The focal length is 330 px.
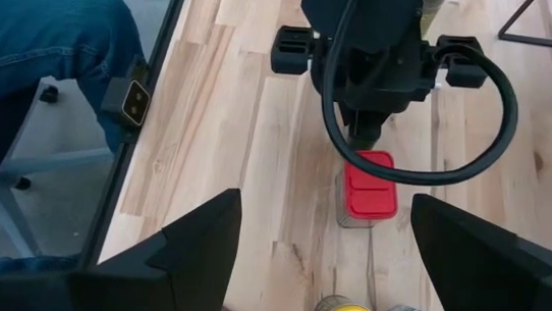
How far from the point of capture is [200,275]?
7.3cm

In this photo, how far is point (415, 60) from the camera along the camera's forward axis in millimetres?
218

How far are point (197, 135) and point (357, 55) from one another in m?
0.256

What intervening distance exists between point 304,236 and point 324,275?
4.8 centimetres

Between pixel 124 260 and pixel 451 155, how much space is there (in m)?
0.415

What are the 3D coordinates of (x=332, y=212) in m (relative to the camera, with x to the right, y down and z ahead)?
(0.066, 0.066, 0.380)

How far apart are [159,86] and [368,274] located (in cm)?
34.8

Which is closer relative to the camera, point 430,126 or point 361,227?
point 361,227

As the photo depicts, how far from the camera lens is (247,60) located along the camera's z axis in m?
0.451

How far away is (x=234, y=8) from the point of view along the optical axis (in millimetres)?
481

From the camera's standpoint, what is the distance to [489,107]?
415 millimetres

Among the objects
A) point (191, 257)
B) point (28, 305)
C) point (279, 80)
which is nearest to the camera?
point (28, 305)

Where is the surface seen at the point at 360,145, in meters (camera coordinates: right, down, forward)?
(0.087, -0.011, 0.336)

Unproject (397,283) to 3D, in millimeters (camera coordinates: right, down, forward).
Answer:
(133, 140, 352)

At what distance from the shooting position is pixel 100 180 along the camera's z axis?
114.1cm

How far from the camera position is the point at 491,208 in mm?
373

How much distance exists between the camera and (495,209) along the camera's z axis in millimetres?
372

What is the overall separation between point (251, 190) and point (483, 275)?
0.331 m

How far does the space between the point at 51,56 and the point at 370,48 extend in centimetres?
60.8

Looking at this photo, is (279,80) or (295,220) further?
(279,80)

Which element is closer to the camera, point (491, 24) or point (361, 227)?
point (361, 227)

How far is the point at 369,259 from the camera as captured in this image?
0.362 m

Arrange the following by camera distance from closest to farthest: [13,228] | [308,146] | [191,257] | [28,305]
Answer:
[28,305], [191,257], [308,146], [13,228]
